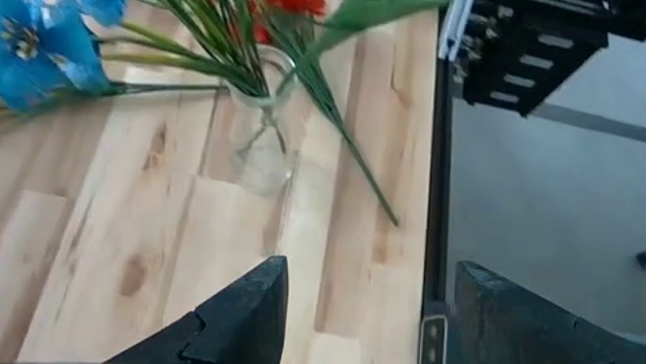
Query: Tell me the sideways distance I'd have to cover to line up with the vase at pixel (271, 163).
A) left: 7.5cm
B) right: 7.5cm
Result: A
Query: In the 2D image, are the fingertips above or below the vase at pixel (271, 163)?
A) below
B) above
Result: A
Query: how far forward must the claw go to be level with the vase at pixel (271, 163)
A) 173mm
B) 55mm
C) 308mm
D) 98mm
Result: C
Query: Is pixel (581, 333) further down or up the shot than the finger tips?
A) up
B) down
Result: B
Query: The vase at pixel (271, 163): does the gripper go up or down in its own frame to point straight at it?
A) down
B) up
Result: A
